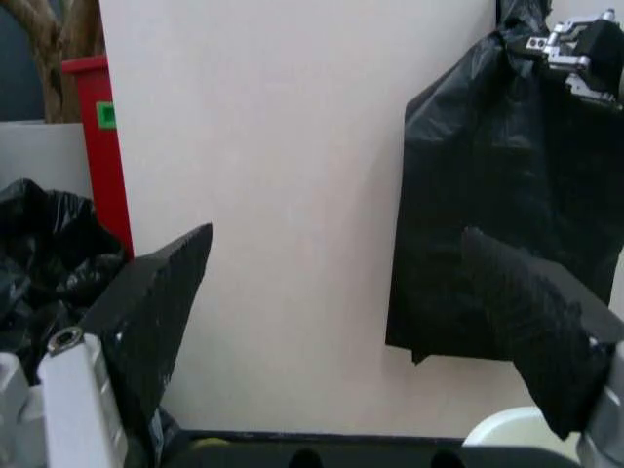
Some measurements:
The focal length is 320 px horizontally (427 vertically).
<question>For this image, is the surface at column 300, row 420 less than 100 centimetres away from the camera?</question>
<answer>yes</answer>
<question>Measure how much further back the surface at column 43, row 153 is relative to the surface at column 397, row 389. A rough figure will do.</question>
<answer>about 11 centimetres</answer>
<question>Tell me how far into the scene the surface at column 324, row 194 sits, measured from the camera. A rough figure will do.</question>
<answer>about 49 centimetres</answer>
